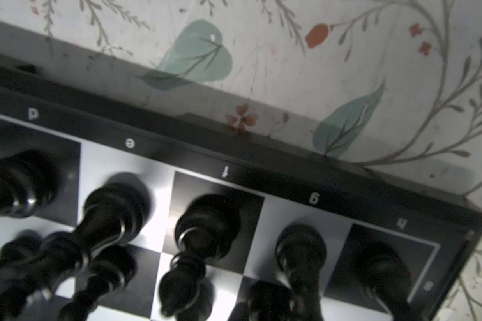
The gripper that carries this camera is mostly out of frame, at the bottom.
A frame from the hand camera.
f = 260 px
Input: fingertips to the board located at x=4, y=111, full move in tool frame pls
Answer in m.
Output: Left: 0.085 m, then up: 0.065 m, then forward: 0.023 m
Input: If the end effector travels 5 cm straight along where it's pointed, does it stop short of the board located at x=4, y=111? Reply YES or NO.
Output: NO
